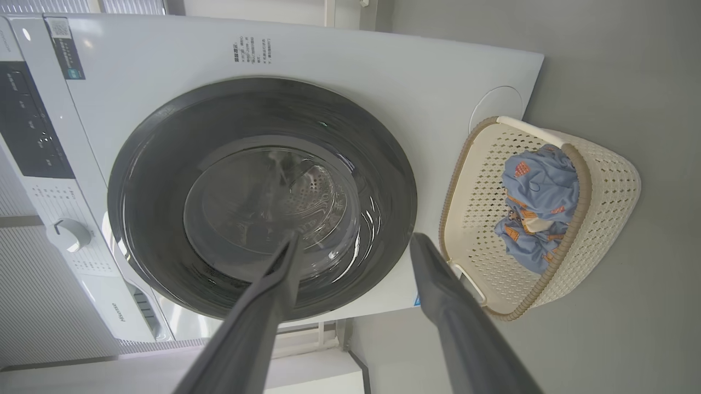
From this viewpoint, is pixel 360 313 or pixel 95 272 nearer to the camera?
pixel 95 272

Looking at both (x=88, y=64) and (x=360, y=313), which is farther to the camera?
(x=360, y=313)

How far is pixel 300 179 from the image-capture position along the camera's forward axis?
0.493 metres

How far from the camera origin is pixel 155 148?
33.3 cm

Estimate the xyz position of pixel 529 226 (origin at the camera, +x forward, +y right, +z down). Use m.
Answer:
(0.416, 0.283, 0.011)

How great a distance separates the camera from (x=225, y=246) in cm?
51.2

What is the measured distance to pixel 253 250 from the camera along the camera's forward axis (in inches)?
21.33

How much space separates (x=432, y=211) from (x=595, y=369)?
1.196 feet

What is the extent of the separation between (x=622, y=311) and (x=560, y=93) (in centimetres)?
35.1

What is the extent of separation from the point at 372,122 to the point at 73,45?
14.52 inches

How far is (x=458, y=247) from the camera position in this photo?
1.834ft

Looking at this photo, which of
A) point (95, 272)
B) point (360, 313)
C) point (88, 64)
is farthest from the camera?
point (360, 313)

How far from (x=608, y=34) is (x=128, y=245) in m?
0.764

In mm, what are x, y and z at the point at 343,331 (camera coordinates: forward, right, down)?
(2055, -44, 853)

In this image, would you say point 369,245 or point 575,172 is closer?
point 575,172

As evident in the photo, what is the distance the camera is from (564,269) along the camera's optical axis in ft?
1.142

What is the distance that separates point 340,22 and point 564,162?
1158mm

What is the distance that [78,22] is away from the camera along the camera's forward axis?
0.928 ft

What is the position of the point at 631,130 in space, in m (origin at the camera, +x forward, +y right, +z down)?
(0.345, 0.382, -0.122)

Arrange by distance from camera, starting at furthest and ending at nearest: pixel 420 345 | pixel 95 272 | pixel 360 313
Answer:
1. pixel 420 345
2. pixel 360 313
3. pixel 95 272

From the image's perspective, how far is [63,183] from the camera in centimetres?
37.5

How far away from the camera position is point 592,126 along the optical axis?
39.2cm

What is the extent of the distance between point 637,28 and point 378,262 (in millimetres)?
517
